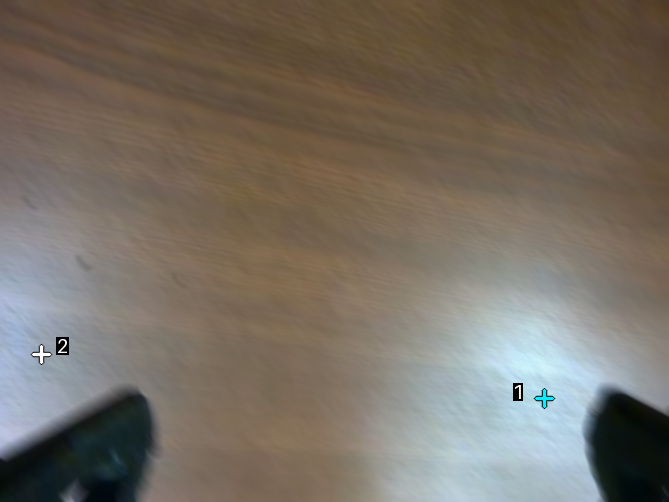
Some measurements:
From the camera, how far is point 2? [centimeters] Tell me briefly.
23.1cm from the camera.

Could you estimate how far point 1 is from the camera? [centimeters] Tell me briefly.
Roughly 27.0cm from the viewpoint.

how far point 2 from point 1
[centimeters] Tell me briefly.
~27.7cm

